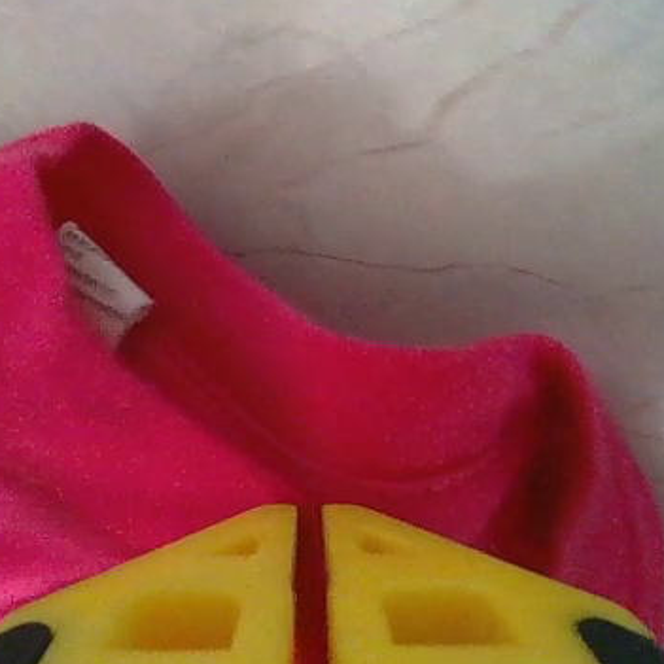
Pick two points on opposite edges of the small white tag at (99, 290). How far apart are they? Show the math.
Actual size ≈ 1.4 cm
Edge pixels: (62, 253), (133, 324)
Size in the image = sqrt((133 - 62)^2 + (324 - 253)^2) = 100 px
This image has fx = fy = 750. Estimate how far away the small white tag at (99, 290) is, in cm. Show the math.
Distance = focal length * actual size / size in the image = 750 * 1.4 / 100 = 10.5 cm
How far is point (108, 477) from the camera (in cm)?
9.8
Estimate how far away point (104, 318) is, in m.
0.106
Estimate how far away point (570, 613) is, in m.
0.064
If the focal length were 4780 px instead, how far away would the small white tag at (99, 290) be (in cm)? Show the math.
Distance = focal length * actual size / size in the image = 4780 * 1.4 / 100 = 66.9 cm
